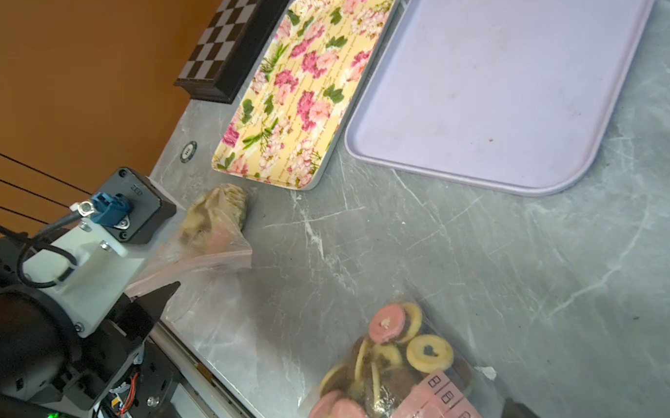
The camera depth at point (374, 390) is 211 mm.
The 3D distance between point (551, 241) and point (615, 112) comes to 100 mm.
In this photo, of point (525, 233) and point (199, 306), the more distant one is point (199, 306).
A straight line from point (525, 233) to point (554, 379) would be 91 mm long.
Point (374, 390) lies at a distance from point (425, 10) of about 373 mm.
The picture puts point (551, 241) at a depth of 223 mm.
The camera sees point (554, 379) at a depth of 191 mm.
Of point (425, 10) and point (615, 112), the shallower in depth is point (615, 112).
